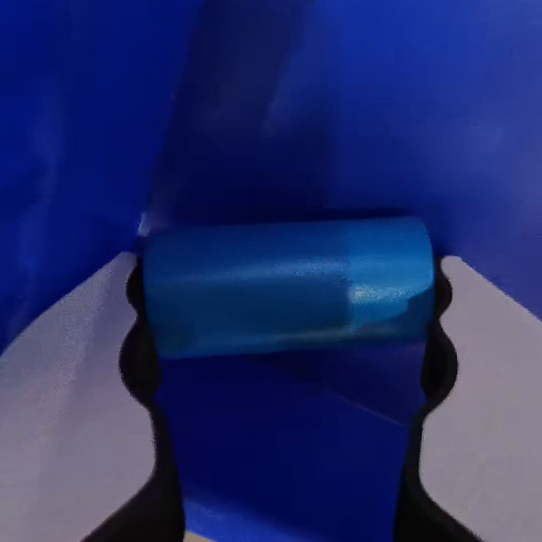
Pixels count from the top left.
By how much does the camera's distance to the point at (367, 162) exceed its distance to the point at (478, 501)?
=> about 66 millimetres
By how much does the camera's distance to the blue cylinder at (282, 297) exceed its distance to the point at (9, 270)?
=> about 21 millimetres
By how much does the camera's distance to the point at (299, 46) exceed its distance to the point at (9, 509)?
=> about 56 millimetres
